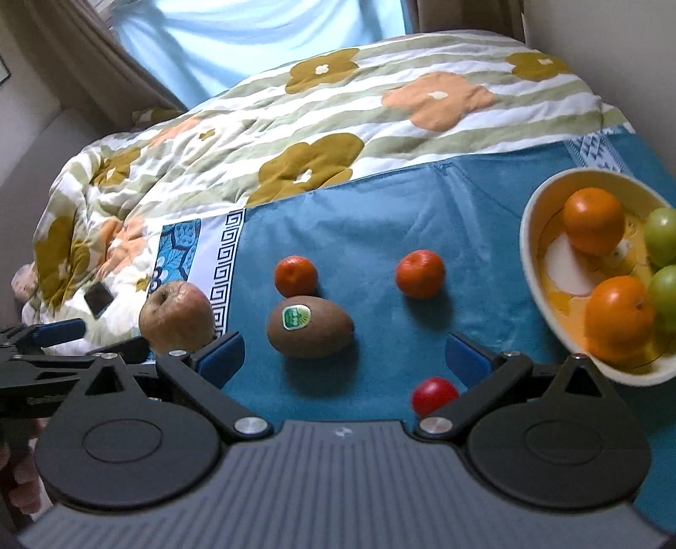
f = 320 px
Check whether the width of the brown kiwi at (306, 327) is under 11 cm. Yep
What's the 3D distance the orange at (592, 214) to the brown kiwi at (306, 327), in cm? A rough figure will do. 24
